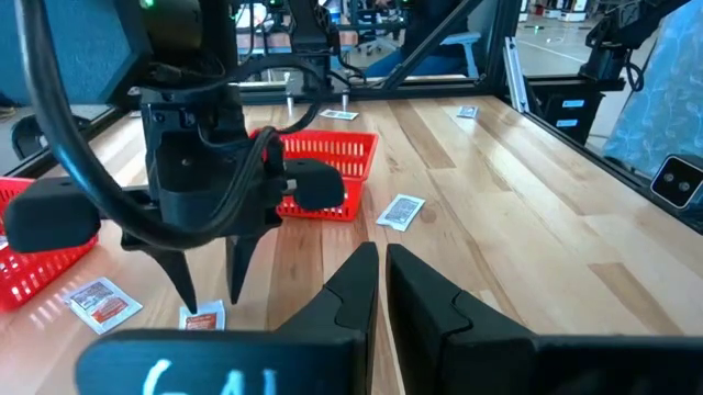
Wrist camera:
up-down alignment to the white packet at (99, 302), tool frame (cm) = down: 12
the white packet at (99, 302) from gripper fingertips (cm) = 28
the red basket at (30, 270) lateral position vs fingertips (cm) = left: 27
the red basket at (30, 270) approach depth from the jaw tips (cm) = 14
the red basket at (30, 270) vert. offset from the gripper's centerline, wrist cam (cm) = down: 9
